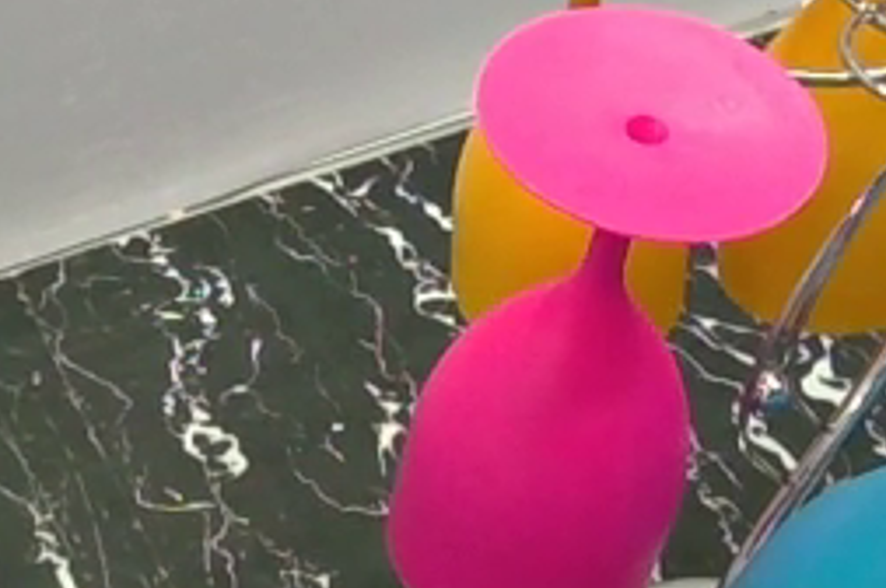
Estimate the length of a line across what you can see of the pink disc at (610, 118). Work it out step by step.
True size ≈ 7.3 cm
Edges: (479, 100), (825, 149)
Apparent size = √((825 - 479)² + (149 - 100)²) = 349 px
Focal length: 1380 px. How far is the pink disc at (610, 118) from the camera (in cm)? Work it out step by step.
Depth = focal length · true size / apparent size = 1380 · 7.3 / 349 = 28.9 cm
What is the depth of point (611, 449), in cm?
34.0
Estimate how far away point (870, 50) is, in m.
0.347
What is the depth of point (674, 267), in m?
0.425
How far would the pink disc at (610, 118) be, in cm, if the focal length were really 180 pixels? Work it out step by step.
Depth = focal length · true size / apparent size = 180 · 7.3 / 349 = 3.8 cm
